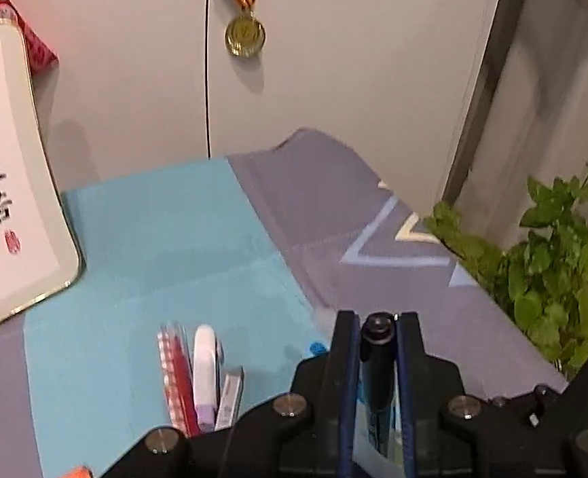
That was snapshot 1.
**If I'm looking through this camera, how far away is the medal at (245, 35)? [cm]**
It's about 56.3 cm away.

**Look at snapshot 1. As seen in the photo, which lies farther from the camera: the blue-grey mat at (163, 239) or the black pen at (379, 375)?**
The blue-grey mat is the farther one.

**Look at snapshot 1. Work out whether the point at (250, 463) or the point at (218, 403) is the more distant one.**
The point at (218, 403) is deeper.

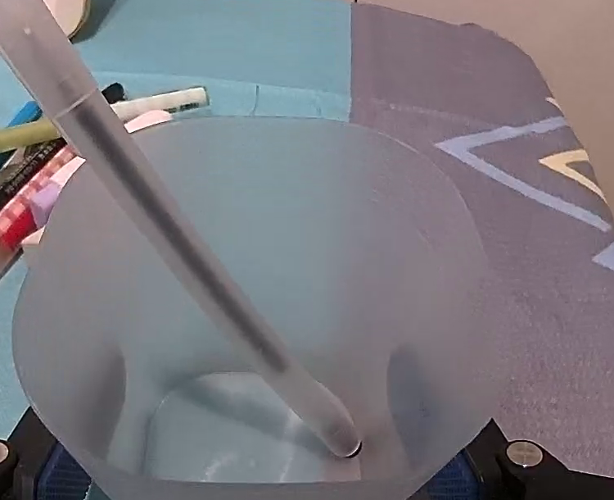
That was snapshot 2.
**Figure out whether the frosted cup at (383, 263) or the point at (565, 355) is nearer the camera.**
The frosted cup at (383, 263), I think.

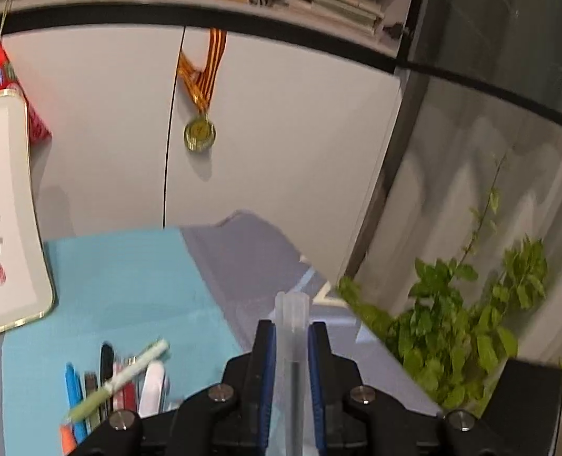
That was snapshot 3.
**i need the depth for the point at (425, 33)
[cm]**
The depth is 64.6 cm.

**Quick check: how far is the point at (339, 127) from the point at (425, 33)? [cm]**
That's roughly 35.1 cm.

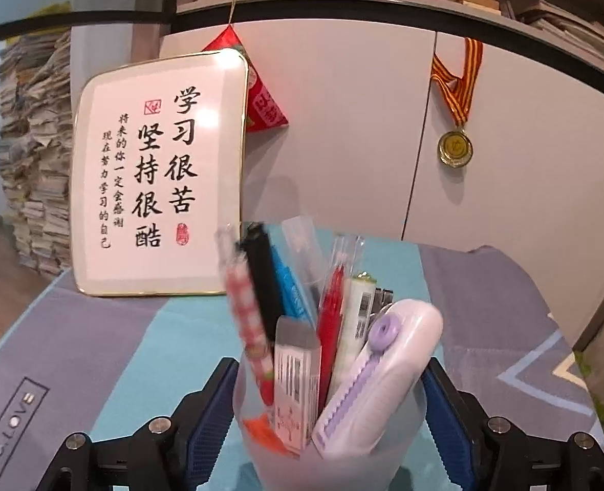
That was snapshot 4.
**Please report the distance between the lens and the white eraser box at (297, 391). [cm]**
Maybe 10.5 cm.

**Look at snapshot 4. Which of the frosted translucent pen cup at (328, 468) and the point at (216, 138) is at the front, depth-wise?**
The frosted translucent pen cup at (328, 468) is closer.

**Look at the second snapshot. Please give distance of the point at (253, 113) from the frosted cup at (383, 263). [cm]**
Looks like 17.5 cm.

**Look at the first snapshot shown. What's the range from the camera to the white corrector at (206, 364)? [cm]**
Somewhere near 27.6 cm.

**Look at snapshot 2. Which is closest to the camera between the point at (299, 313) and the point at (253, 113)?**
It's the point at (299, 313).

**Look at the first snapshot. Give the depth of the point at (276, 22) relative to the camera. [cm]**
Around 57.7 cm.

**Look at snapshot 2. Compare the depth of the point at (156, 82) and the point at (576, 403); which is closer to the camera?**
Pretty sure it's the point at (576, 403).

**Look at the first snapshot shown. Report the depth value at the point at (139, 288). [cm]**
Close to 35.3 cm.

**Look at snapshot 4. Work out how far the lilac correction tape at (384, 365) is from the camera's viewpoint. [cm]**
The camera is 9.7 cm from the lilac correction tape at (384, 365).

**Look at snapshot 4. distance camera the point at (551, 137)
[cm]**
Estimated at 40.3 cm.

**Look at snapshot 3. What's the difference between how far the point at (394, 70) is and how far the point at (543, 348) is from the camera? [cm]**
Roughly 21.4 cm.

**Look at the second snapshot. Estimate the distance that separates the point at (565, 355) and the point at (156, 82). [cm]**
Looks like 25.7 cm.

